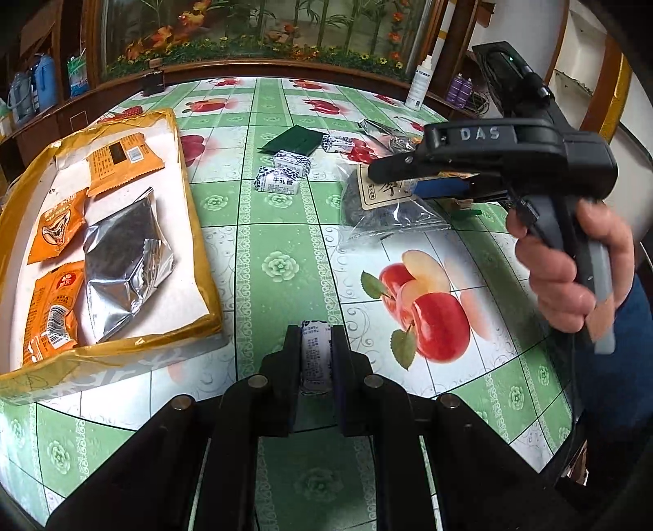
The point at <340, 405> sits 2.7 in from the camera.
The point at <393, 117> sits 17.0 in from the camera.
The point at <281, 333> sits 5.1 in from the camera.
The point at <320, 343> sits 4.2 in from the camera.
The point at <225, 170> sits 8.4 in from the camera.
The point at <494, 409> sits 4.5 in from the camera.
